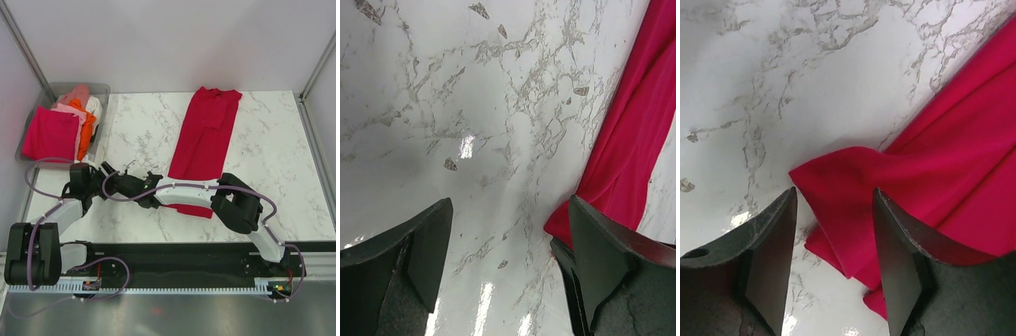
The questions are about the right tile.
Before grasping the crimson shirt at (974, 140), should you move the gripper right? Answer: Yes
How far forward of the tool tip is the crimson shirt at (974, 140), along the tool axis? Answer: 3.8cm
